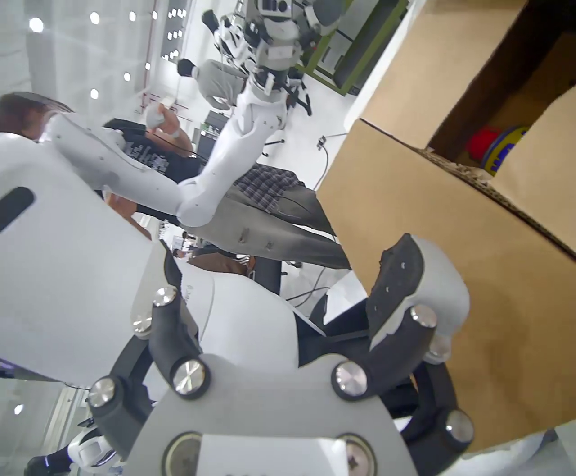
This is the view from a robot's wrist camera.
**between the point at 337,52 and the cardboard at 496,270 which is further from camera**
The point at 337,52.

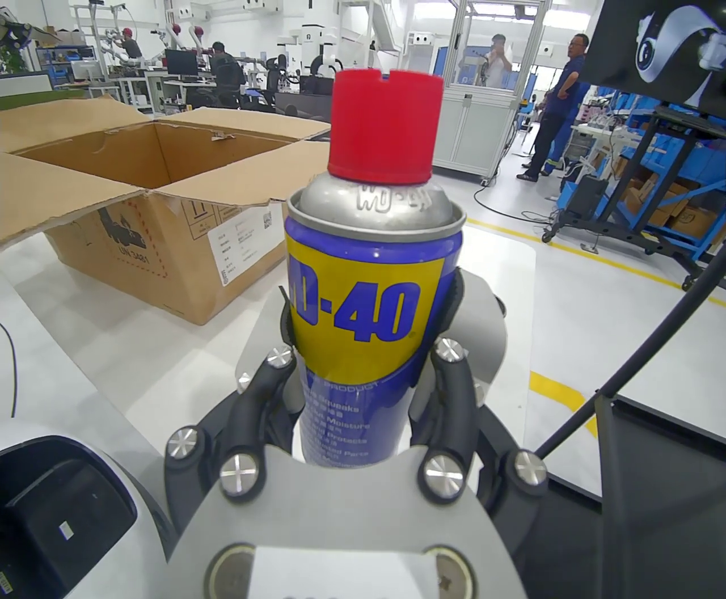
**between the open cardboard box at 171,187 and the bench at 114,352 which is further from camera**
The bench.

